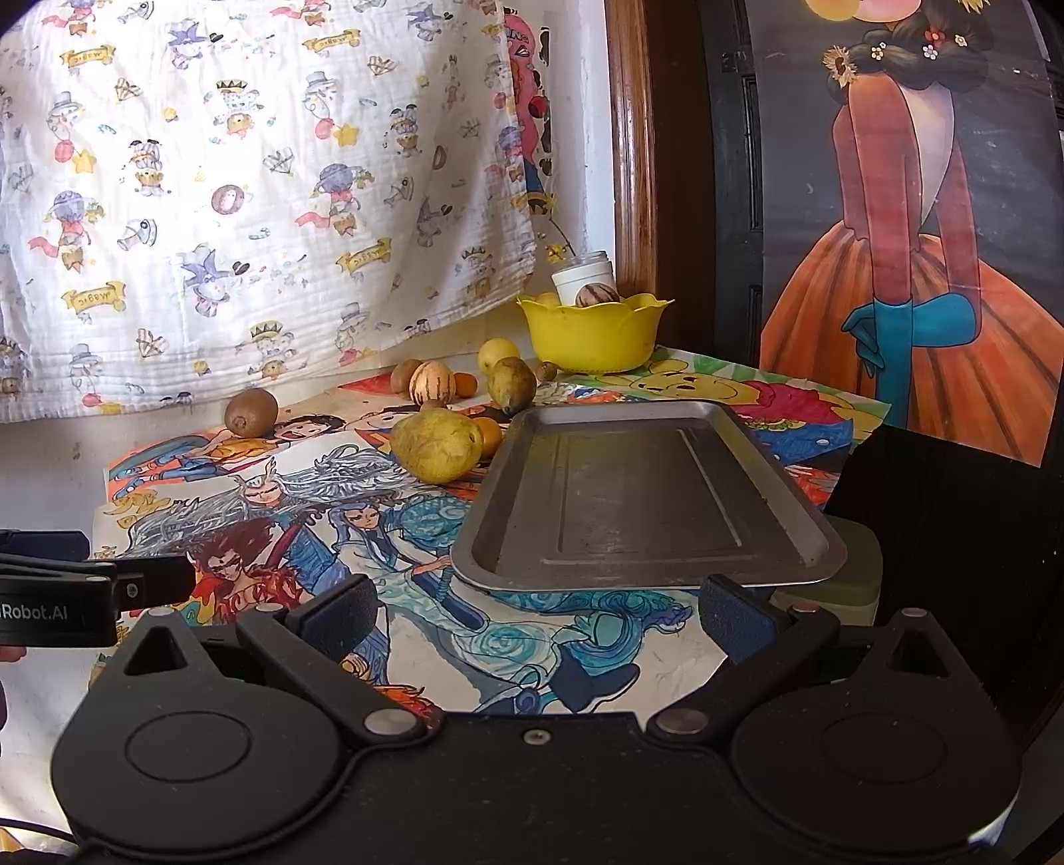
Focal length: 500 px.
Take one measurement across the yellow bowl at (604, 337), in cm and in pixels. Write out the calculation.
Physical span ~ 16.6 cm
Edge pixels: (531, 335), (656, 332)
Span in pixels = sqrt((656 - 531)**2 + (335 - 332)**2) = 125 px
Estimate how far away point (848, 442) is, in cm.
35.1
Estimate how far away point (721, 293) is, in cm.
87.1
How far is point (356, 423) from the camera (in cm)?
50.2
